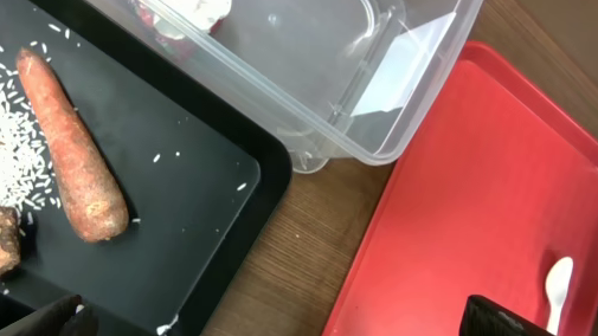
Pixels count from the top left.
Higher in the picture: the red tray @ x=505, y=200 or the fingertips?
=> In the picture, the red tray @ x=505, y=200 appears higher than the fingertips.
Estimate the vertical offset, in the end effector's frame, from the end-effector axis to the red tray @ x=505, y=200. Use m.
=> In the tool frame, the vertical correction needed to align with the red tray @ x=505, y=200 is 0.119 metres down.
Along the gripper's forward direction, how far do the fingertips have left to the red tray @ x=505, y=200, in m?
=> Around 0.271 metres forward.
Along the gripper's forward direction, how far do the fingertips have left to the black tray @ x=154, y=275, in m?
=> Around 0.143 metres forward.
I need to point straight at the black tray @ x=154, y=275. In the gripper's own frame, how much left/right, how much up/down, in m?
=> It's 0.086 metres to the left and 0.108 metres down in the gripper's frame.
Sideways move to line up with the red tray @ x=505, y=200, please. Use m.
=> Close to 0.233 metres to the right.
